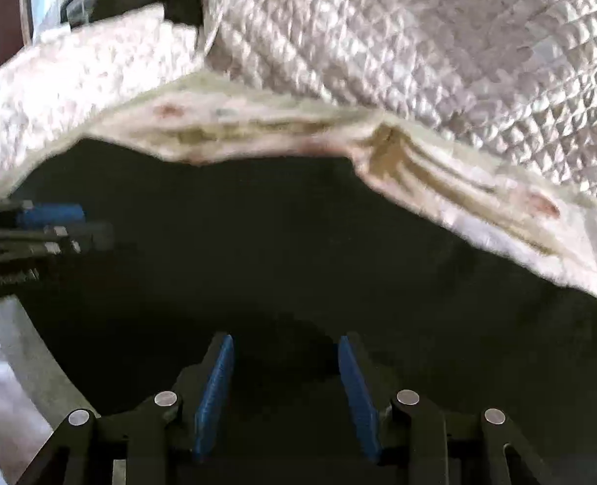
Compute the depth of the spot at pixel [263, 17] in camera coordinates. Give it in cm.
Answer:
Approximately 43 centimeters.
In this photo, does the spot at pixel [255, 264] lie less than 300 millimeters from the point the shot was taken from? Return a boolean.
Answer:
True
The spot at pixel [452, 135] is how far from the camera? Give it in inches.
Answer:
I'd estimate 16 inches.
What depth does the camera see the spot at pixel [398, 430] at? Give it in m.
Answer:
Close to 0.06 meters.
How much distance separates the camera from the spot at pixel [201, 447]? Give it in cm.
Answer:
6 centimeters, roughly.
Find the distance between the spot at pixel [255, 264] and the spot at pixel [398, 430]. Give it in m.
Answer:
roughly 0.12 meters
